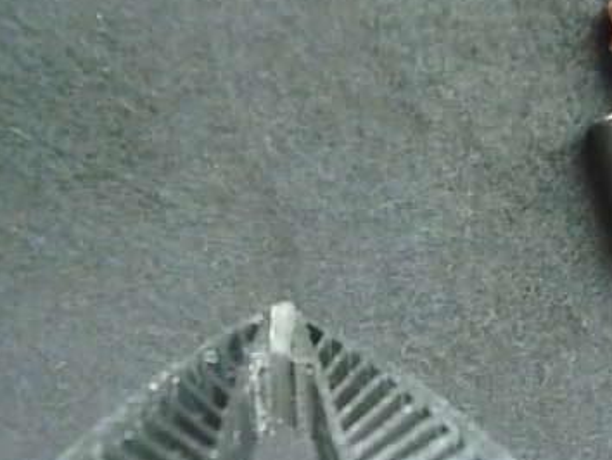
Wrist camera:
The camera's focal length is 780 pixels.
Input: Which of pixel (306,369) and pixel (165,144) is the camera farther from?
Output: Pixel (165,144) lies farther out.
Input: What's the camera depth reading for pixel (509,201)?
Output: It's 6.2 in away.
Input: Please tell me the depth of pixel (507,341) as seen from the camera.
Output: Approximately 6.3 in.
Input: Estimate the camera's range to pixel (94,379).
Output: Its depth is about 6.1 in.
